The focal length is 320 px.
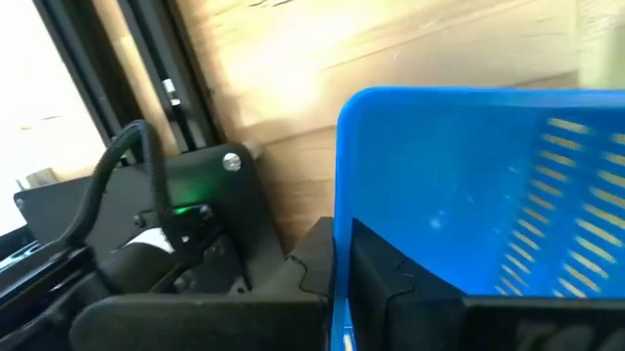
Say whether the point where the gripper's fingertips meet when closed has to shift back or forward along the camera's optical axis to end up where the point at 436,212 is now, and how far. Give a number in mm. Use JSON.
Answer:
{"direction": "forward", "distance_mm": 49}

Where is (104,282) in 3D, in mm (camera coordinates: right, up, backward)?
(-85, -42, -126)

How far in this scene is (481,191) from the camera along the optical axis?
0.506 ft

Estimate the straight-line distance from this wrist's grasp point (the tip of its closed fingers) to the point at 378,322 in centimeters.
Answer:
4.4

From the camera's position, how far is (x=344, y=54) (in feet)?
0.50

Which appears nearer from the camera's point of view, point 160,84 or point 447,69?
point 447,69

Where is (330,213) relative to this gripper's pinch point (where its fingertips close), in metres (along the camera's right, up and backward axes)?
(-0.001, -0.001, -0.078)

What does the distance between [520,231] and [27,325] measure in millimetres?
194

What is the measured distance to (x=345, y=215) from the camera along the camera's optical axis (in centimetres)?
8.2

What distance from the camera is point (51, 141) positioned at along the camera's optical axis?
0.771ft

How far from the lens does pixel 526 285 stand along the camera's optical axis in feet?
0.50

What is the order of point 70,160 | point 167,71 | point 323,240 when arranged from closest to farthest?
point 323,240 → point 167,71 → point 70,160

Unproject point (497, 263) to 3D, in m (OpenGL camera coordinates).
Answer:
(0.096, -0.045, -0.164)

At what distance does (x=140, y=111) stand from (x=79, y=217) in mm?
73

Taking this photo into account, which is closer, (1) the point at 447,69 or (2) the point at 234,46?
(1) the point at 447,69

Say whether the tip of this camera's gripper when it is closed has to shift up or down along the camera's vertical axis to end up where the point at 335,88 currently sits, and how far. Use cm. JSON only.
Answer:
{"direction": "up", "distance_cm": 6.5}

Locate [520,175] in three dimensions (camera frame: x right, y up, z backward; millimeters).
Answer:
(97, 2, -148)

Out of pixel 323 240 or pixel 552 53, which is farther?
pixel 552 53

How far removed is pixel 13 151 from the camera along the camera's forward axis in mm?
251

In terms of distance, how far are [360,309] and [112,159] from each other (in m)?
0.16

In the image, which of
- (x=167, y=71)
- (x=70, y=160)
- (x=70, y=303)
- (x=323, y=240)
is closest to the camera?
(x=323, y=240)

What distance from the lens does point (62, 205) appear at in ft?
0.73

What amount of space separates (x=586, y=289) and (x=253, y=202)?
0.15 metres

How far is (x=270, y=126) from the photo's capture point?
177 millimetres

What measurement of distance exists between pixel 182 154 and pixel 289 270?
0.435 ft

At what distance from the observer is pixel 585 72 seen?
12.8 centimetres

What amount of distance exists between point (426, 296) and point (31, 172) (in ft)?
1.05
